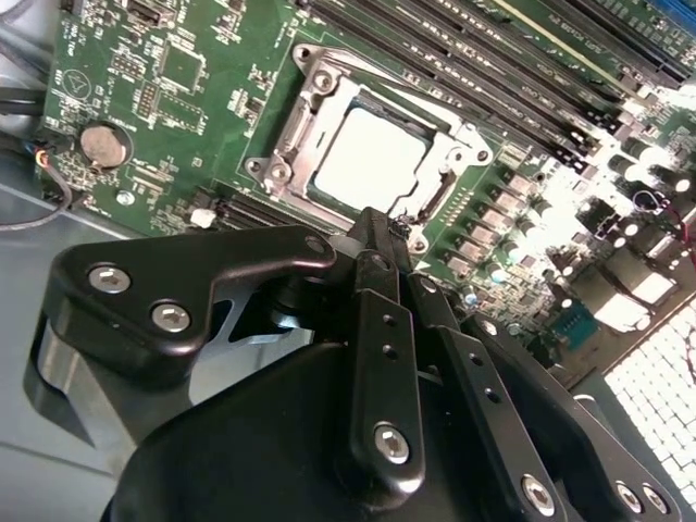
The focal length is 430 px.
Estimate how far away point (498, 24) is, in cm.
17.4
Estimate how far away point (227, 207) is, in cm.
21.0
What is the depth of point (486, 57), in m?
0.18
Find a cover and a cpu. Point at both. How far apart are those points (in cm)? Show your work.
Cover: at (317, 98), depth ≈ 18.7 cm
Cpu: at (370, 158), depth ≈ 19.8 cm
Offset across the image ≈ 3.4 cm
Depth offset = 19.8 − 18.7 = 1.1 cm
Straight-line distance = √(offset across the image² + depth offset²) = √(3.4² + 1.1²) = 3.6 cm
